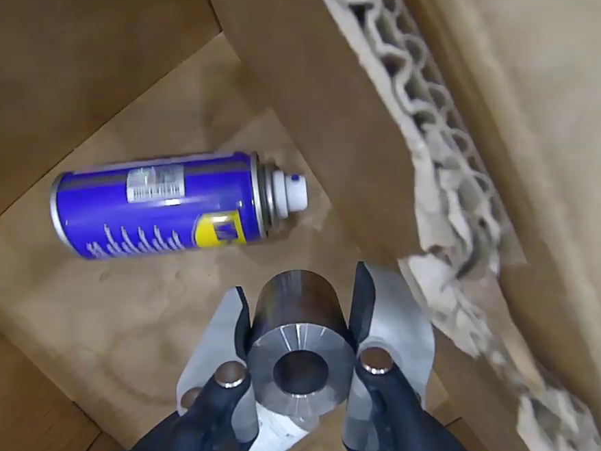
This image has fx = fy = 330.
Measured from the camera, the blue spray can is 15 cm away.
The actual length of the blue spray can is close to 12 cm.
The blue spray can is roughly 4 cm across.
